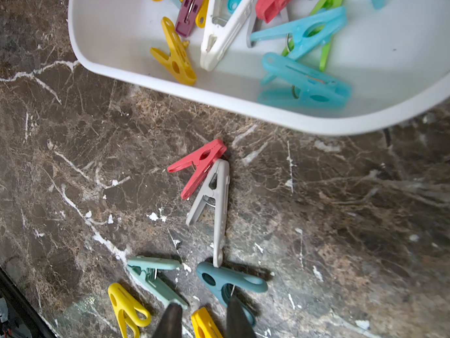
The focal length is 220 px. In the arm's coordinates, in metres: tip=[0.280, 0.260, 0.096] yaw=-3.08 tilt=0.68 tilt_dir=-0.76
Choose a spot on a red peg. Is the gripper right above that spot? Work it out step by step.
Red peg: at (200, 167)
Spot straight below the gripper: (257, 261)
Gap right in the image ≈ -0.043 m
Gap up in the image ≈ 0.068 m
Image right, in the arm's axes = (cos(yaw), sin(yaw)) = (cos(-3.08), sin(-3.08)) = (-0.998, -0.062)
Image up, in the arm's axes = (-sin(yaw), cos(yaw)) = (0.062, -0.998)
Move = gap right × image right + gap up × image up = -0.043 × (-0.998, -0.062) + 0.068 × (0.062, -0.998) = (0.047, -0.065) m
Goal = tip + move = (0.280, 0.260) + (0.047, -0.065) = (0.327, 0.195) m
Length of the move = √(0.047² + (-0.065)²) = 0.080 m
Lined up (within 0.02 m)? 0.080 ≥ 0.02, so no
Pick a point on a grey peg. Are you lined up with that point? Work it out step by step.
Grey peg: at (219, 204)
Spot straight below the gripper: (257, 261)
Gap right in the image ≈ -0.026 m
Gap up in the image ≈ 0.041 m
Image right, in the arm's axes = (cos(yaw), sin(yaw)) = (cos(-3.08), sin(-3.08)) = (-0.998, -0.062)
Image up, in the arm's axes = (-sin(yaw), cos(yaw)) = (0.062, -0.998)
Move = gap right × image right + gap up × image up = -0.026 × (-0.998, -0.062) + 0.041 × (0.062, -0.998) = (0.028, -0.039) m
Goal = tip + move = (0.280, 0.260) + (0.028, -0.039) = (0.308, 0.221) m
Length of the move = √(0.028² + (-0.039)²) = 0.048 m
Lined up (within 0.02 m)? 0.048 ≥ 0.02, so no
